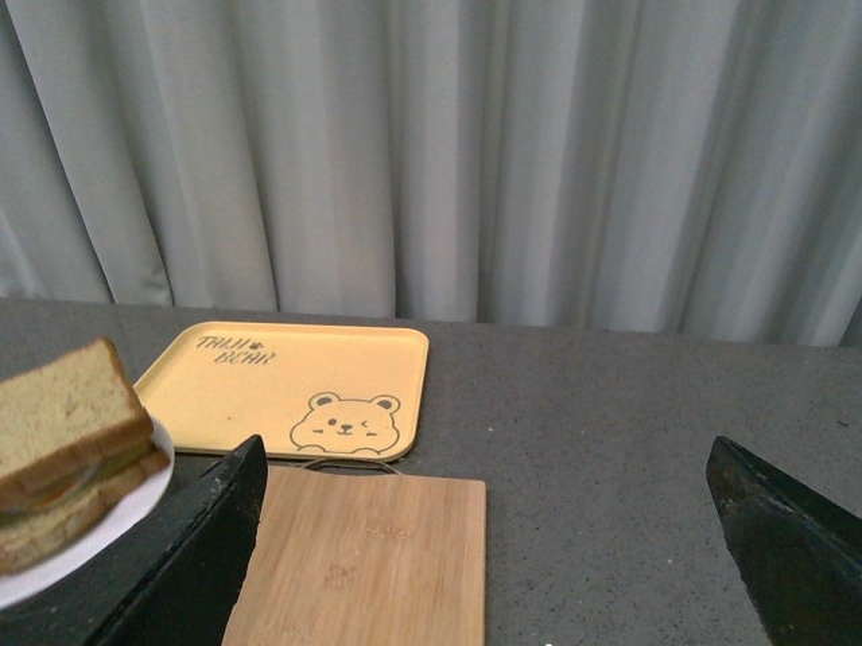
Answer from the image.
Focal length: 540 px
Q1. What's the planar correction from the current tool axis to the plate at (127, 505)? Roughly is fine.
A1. It's 22 cm left and 22 cm down.

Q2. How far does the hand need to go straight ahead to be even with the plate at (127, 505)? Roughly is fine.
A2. Close to 18 cm.

